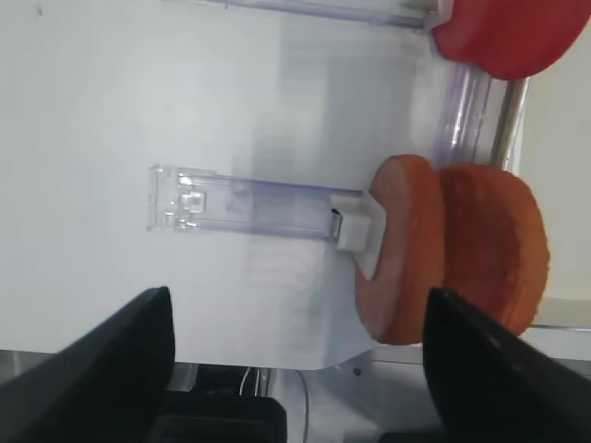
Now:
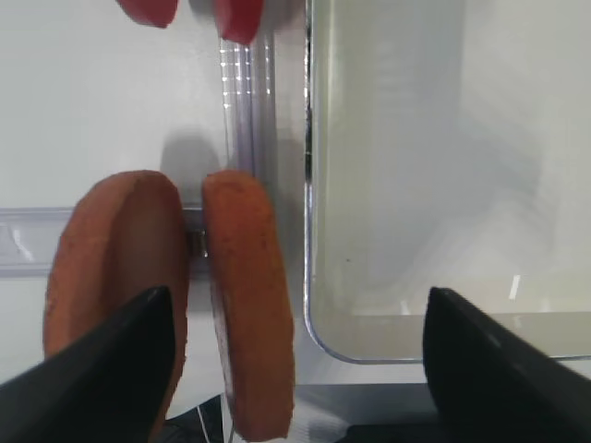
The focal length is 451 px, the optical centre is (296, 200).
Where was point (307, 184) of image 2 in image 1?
hidden
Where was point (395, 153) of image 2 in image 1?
[536, 167]
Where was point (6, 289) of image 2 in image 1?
[232, 241]
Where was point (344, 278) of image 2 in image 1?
hidden
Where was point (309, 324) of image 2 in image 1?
hidden
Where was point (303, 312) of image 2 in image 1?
hidden
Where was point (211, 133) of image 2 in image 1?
[414, 138]
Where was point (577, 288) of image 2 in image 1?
out of view
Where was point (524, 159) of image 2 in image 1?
out of view
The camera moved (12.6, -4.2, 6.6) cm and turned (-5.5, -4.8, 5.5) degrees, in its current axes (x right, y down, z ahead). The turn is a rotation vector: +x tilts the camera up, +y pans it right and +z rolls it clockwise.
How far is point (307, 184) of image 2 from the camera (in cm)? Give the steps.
Same point in image 1: hidden, so can't triangulate
Estimated depth ≈ 20.5 cm
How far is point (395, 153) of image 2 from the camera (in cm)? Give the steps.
Same point in image 1: (536, 167)
Lens distortion: small
With the camera's turn undone = (536, 167) rotated by (5.5, 4.8, -5.5) degrees = (584, 94)
Shift in x = 584 - 395 = 189 px
Pixels from centre = 584 - 296 = 288 px
Depth = (focal length × move right - pixels from centre × move ahead) / shift = (451 × 12.6 - 288 × 6.6) / 189 = (5682.6 - 1900.8) / 189 = 3781.8 / 189 = 20.0 cm
